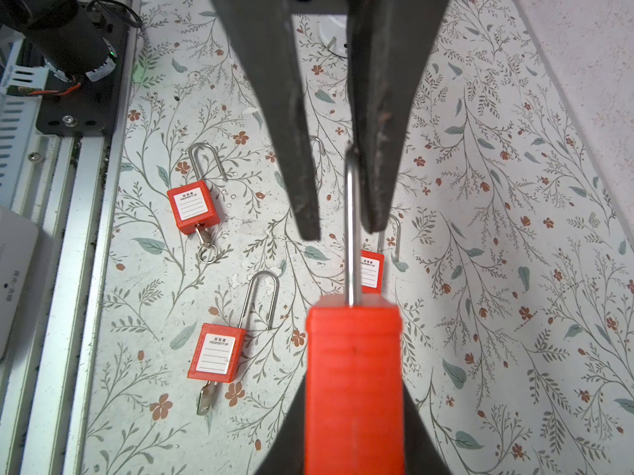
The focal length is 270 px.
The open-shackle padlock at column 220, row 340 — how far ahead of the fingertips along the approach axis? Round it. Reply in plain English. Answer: Around 12 cm to go.
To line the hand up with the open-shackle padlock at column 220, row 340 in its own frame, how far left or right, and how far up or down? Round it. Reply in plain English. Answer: You'd move 12 cm to the left and 12 cm down.
